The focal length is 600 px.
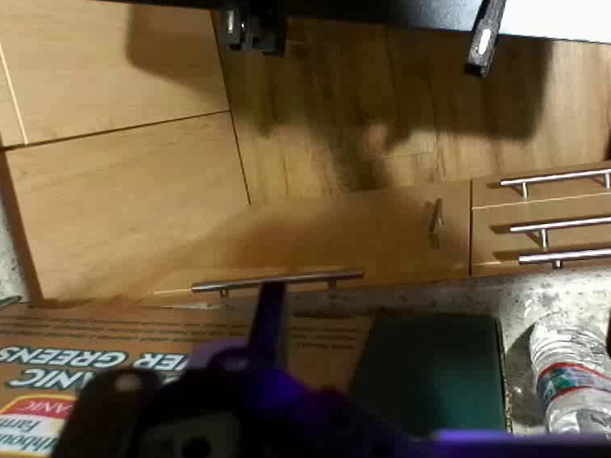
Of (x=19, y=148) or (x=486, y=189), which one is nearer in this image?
(x=19, y=148)

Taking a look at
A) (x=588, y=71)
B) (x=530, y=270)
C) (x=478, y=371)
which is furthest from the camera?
(x=588, y=71)

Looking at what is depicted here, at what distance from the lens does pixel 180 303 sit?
2.065ft

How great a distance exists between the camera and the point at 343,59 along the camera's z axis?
1331mm

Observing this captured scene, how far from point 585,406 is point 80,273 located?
2.141ft

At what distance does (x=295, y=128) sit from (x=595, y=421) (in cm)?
112.1

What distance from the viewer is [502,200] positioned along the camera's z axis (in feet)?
3.043

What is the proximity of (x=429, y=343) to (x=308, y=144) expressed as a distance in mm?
973

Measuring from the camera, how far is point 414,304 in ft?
1.761

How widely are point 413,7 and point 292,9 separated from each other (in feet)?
0.355

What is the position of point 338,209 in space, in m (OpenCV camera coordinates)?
(0.063, -0.038, 1.134)

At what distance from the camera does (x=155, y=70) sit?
1.080 m

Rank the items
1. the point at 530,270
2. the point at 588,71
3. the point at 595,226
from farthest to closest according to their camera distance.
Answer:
the point at 588,71 → the point at 595,226 → the point at 530,270

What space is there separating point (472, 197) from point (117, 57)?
0.627m

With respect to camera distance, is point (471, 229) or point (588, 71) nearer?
point (471, 229)

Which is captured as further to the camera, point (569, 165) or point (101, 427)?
point (569, 165)

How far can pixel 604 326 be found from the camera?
1.655 ft

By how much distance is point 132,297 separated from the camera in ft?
2.191

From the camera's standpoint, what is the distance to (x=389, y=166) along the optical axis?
4.459ft

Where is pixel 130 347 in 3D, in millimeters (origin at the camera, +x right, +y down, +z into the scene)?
(-152, 103, 528)

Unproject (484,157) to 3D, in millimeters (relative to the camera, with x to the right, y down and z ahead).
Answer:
(396, -157, 1301)

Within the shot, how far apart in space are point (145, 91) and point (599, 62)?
35.48 inches

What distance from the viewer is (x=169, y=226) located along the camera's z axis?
3.438 feet
